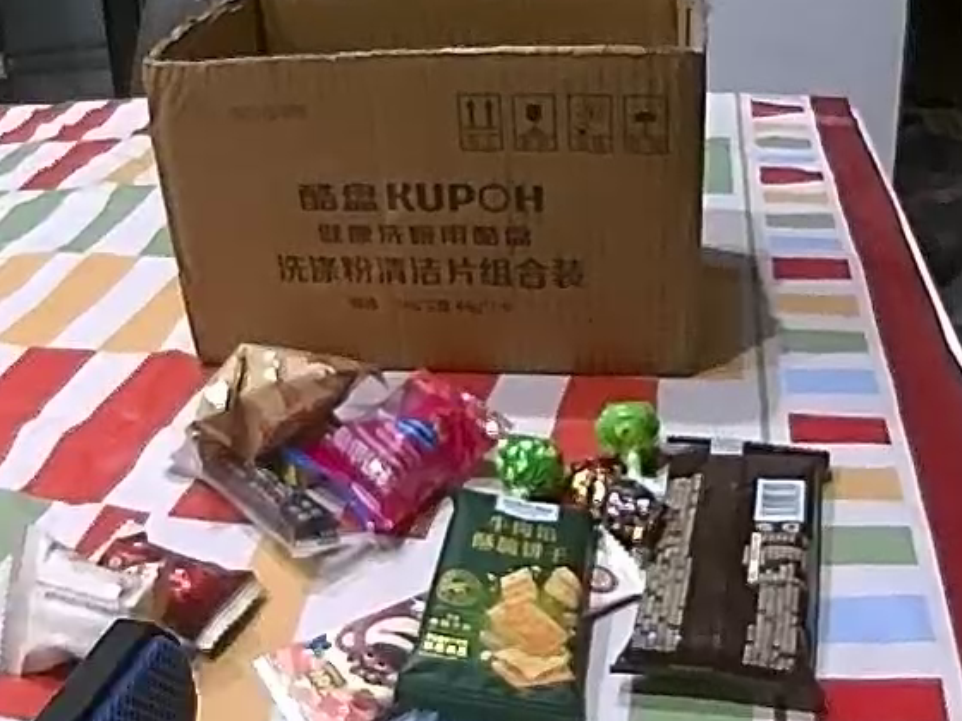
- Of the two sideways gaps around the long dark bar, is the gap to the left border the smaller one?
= no
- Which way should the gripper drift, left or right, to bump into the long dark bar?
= right
